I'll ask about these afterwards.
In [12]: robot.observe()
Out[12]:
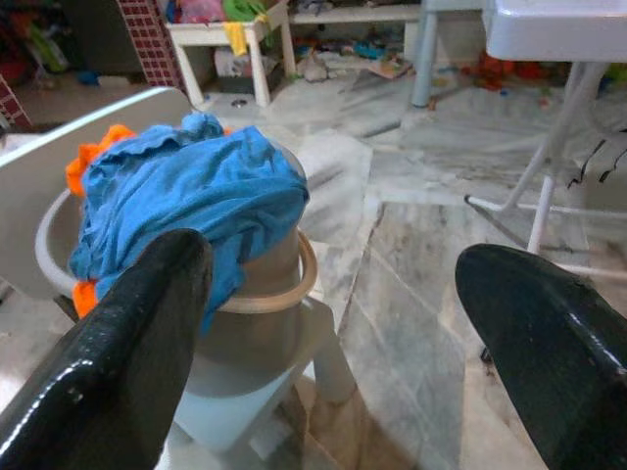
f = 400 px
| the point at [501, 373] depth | 9 cm |
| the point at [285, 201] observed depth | 41 cm |
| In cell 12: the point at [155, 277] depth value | 7 cm |
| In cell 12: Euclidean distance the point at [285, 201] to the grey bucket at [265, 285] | 10 cm |
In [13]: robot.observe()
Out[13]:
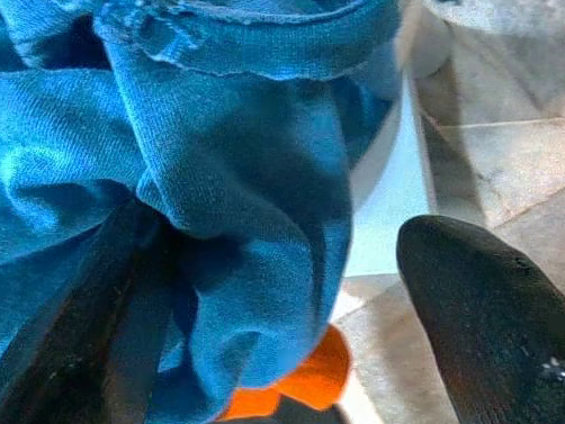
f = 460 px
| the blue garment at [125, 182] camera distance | 9 cm |
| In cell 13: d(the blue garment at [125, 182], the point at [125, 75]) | 2 cm |
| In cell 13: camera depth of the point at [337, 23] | 8 cm |
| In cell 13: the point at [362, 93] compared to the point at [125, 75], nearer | the point at [125, 75] |
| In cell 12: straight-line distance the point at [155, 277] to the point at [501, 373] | 8 cm |
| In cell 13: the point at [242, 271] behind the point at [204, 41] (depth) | 2 cm |
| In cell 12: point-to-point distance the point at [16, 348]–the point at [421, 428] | 106 cm |
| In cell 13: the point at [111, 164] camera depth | 8 cm |
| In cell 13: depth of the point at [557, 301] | 7 cm |
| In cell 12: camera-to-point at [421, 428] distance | 83 cm |
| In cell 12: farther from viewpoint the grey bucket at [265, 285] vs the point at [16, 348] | the point at [16, 348] |
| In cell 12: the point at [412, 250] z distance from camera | 120 cm |
